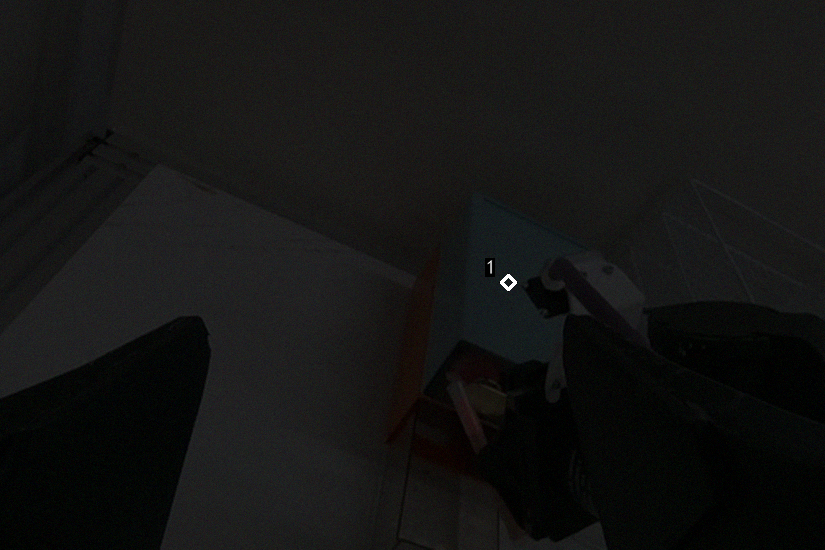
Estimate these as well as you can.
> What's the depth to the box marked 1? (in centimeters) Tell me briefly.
The z-distance from the camera to the box marked 1 is 56.6 cm.
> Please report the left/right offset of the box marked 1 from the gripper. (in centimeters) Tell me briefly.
The left/right gap between the gripper fingers and the box marked 1 measures 9.7 cm right.
